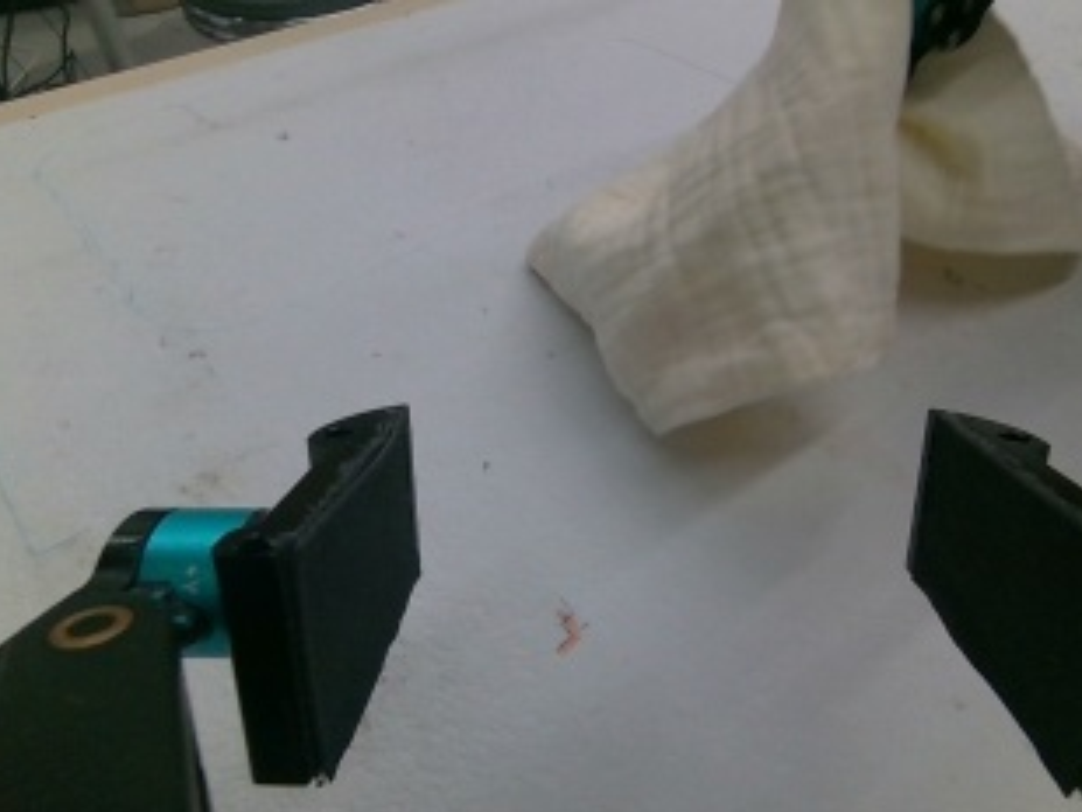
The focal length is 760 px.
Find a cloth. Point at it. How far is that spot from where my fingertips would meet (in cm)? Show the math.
Where the fingertips would meet: pixel (657, 470), depth ~ 11.4 cm
Cloth: pixel (723, 264), depth ~ 19.4 cm
Ahead = object depth - fingertip depth = 19.4 - 11.4 = 8.0 cm
Right of the fingertips ~ 2.4 cm
Down from the fingertips ~ -4.7 cm
Distance = sqrt(ahead**2 + right**2 + down**2) = sqrt(8.0**2 + 2.4**2 + (-4.7)**2) = 9.6 cm
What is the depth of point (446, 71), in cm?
38.1
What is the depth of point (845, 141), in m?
0.18
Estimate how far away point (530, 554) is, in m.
0.19
